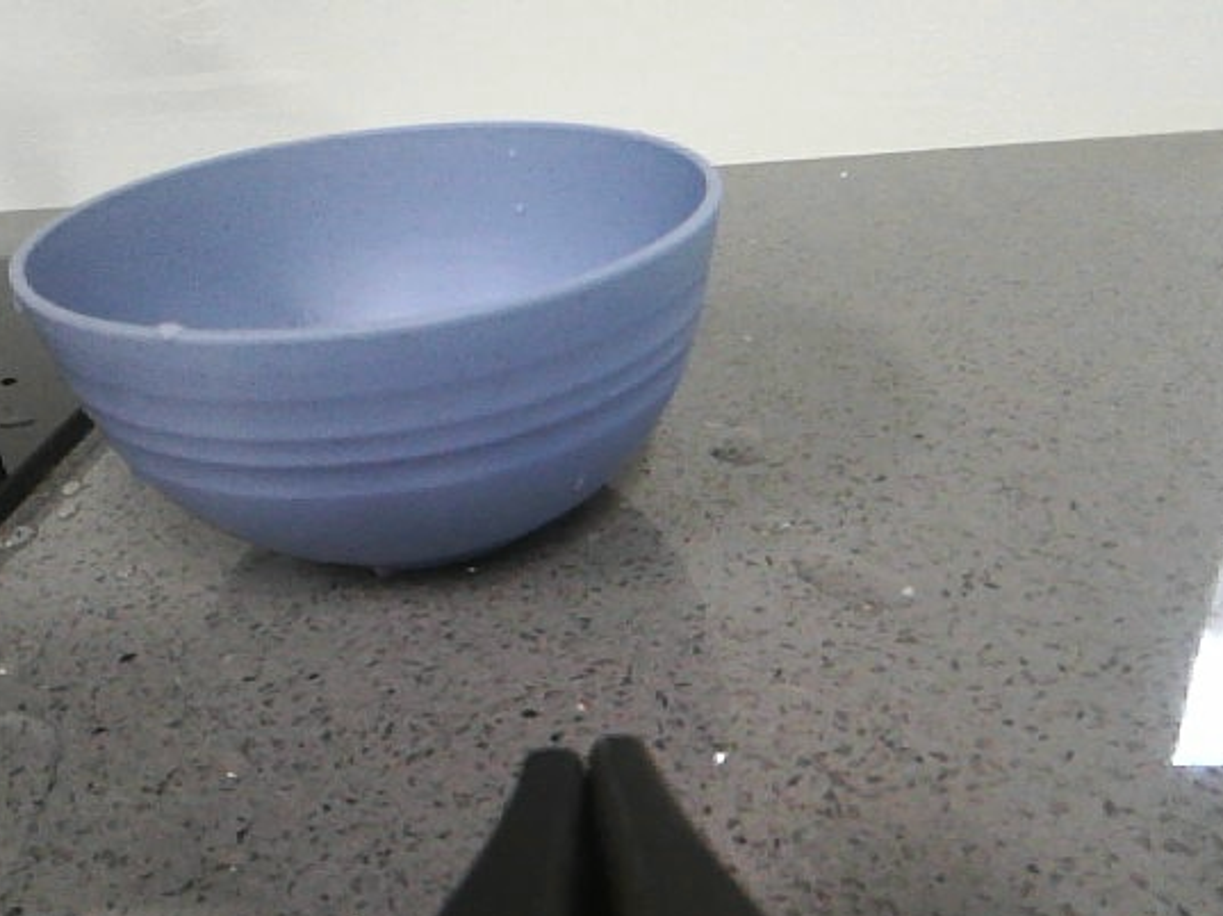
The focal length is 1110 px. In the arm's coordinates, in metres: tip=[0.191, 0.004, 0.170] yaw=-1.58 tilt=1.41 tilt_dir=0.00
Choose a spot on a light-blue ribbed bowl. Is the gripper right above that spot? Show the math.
Light-blue ribbed bowl: pixel (381, 342)
Spot straight below the gripper: below the picture
Error right in the picture ≈ -0.030 m
Error up in the picture ≈ 0.084 m
Picture right, in the arm's axes = (cos(yaw), sin(yaw)) = (cos(-1.58), sin(-1.58)) = (-0.009, -1.000)
Picture up, in the arm's axes = (-sin(yaw), cos(yaw)) = (1.000, -0.009)
Move = error right × picture right + error up × picture up = -0.030 × (-0.009, -1.000) + 0.084 × (1.000, -0.009) = (0.084, 0.029) m
Target = tip + move = (0.191, 0.004) + (0.084, 0.029) = (0.275, 0.033) m
Distance to move = √(0.084² + 0.029²) = 0.089 m
Lined up (within 0.02 m)? 0.089 ≥ 0.02, so no
